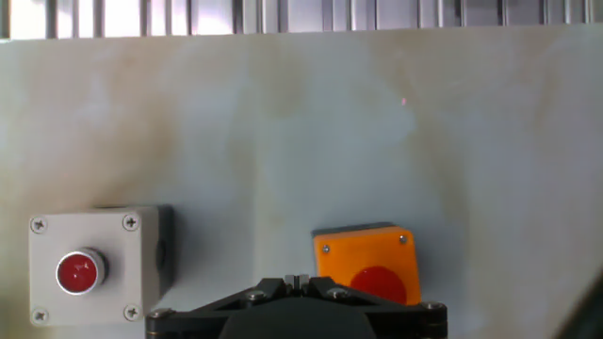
### Say whether the spot at (472, 221) sits closer to the lens than the orange box at (366, 264) does. True or false?
False.

### i need the depth for the spot at (541, 121)
387 millimetres.

### dist the orange box at (366, 264) to the spot at (541, 121)?
217 millimetres.

### What is the distance between the camera and the spot at (142, 82)?
370 millimetres.

